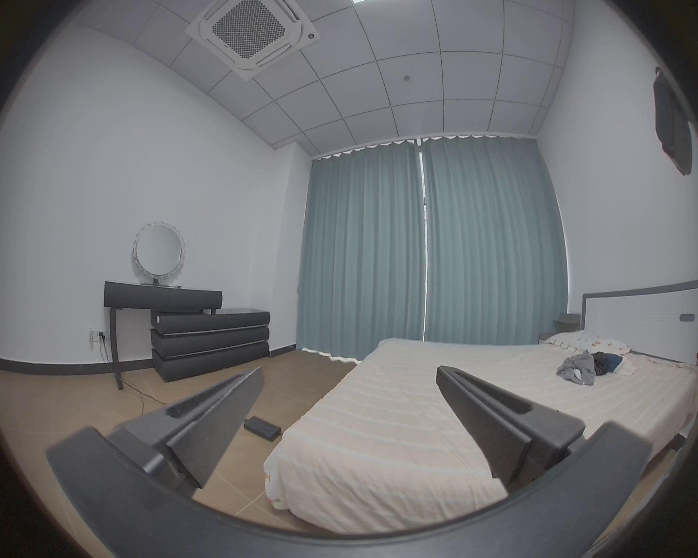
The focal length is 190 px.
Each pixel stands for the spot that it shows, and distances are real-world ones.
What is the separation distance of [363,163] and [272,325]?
8.092 ft

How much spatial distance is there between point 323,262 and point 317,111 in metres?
1.90

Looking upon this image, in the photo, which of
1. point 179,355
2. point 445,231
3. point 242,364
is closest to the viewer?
point 179,355

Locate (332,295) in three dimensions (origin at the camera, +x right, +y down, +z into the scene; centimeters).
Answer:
(-18.8, 21.5, 235.7)

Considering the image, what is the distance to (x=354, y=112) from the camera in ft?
5.82

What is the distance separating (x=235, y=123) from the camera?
1.75 m

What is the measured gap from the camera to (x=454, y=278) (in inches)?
71.73

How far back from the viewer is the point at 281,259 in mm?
2279

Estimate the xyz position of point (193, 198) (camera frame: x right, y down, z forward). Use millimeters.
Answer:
(-1570, -822, 1503)

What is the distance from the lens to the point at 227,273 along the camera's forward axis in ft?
6.44

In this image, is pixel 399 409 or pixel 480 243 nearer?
pixel 399 409

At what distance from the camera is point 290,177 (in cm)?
232.4

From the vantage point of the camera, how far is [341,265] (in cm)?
234.8

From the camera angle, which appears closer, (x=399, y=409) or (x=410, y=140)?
(x=399, y=409)

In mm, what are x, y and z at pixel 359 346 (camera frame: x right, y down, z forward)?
(136, 795, 2161)

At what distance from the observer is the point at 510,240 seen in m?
1.61

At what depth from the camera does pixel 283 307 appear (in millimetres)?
2325

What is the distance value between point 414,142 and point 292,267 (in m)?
2.38

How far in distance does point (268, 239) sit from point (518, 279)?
2931mm

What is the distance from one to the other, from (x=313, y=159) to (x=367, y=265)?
2023mm

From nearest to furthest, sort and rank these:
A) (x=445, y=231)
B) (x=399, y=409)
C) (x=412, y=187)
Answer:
1. (x=399, y=409)
2. (x=445, y=231)
3. (x=412, y=187)

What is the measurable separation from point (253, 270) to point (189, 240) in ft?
2.94

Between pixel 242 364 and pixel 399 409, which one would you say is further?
pixel 242 364
